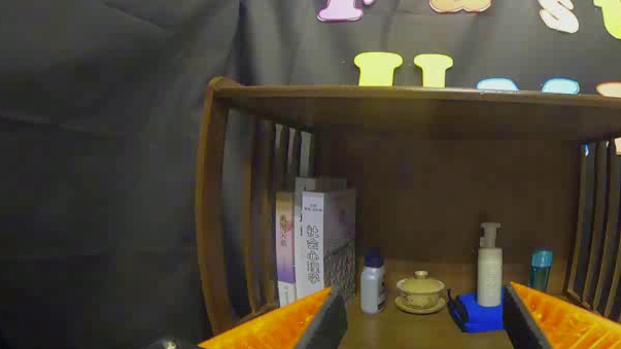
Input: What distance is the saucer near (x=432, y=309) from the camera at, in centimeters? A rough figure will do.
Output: About 50 cm.
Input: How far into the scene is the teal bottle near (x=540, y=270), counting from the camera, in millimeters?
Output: 444 mm, roughly.
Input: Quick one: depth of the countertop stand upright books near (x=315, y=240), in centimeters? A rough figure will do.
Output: About 47 cm.
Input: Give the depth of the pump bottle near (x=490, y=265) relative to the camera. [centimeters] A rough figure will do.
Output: Estimated at 49 cm.
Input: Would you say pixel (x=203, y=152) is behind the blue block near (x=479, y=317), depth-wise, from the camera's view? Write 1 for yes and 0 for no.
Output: 0
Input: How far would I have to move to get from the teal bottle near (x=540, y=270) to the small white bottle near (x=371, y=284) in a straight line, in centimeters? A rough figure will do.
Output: I'd say 28 cm.
